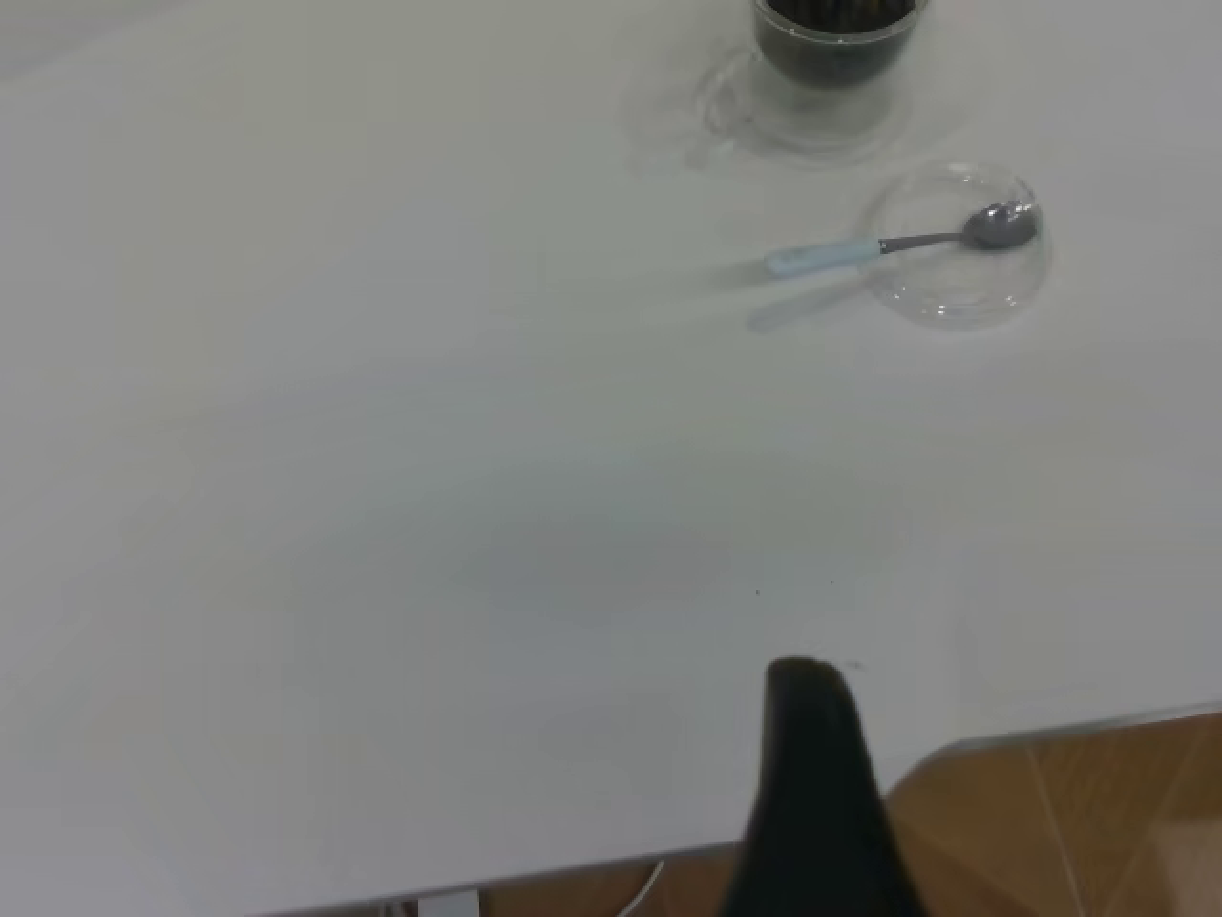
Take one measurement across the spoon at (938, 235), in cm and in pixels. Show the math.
Actual span ≈ 13.1 cm
Edge pixels: (765, 260), (1037, 221)
Apparent span = √((1037 − 765)² + (260 − 221)²) = 275 px
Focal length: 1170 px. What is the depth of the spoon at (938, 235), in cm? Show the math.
Distance from the camera = focal length × actual span / apparent span = 1170 × 13.1 / 275 = 55.7 cm
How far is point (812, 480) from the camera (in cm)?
51.2
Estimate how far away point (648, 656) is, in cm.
48.1
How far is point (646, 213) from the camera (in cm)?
57.6
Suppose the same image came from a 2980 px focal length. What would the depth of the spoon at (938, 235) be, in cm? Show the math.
Distance from the camera = focal length × actual span / apparent span = 2980 × 13.1 / 275 = 142.0 cm
